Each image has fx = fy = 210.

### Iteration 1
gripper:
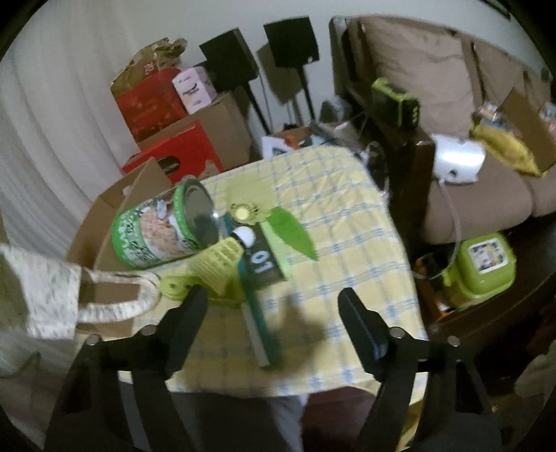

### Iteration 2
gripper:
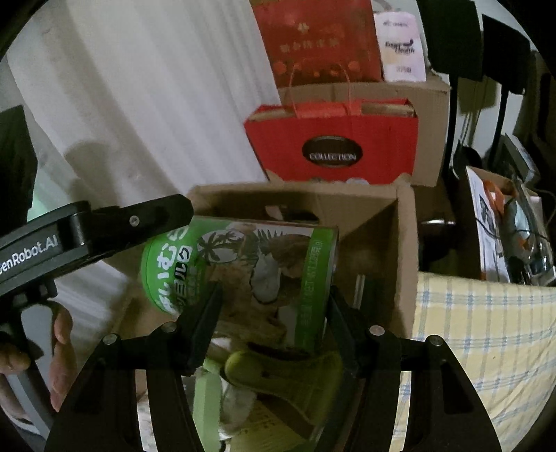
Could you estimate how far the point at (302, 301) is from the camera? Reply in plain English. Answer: Close to 103 millimetres.
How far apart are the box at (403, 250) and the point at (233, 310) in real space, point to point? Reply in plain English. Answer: About 108 millimetres apart.
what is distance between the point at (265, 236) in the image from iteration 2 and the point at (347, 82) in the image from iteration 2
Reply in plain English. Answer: That's roughly 382 millimetres.
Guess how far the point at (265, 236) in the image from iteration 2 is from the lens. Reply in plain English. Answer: It's roughly 128 millimetres from the lens.
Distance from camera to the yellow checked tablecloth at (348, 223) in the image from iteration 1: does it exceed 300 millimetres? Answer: no
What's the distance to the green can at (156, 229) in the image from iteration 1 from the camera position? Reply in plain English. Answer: 239 millimetres from the camera.
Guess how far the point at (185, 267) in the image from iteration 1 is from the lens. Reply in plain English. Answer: The point at (185, 267) in the image from iteration 1 sits about 293 millimetres away.
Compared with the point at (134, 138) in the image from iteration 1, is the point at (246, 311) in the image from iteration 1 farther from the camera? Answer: no
